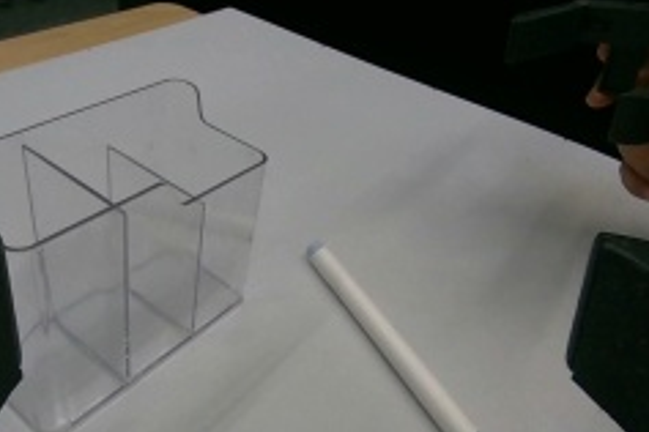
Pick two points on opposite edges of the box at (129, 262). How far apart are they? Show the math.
True size ≈ 11.6 cm
Edge pixels: (65, 112), (169, 353)
Apparent size = √((169 − 65)² + (353 − 112)²) = 262 px
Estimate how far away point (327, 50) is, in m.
0.599
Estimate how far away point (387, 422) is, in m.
0.271
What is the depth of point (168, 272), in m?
0.246
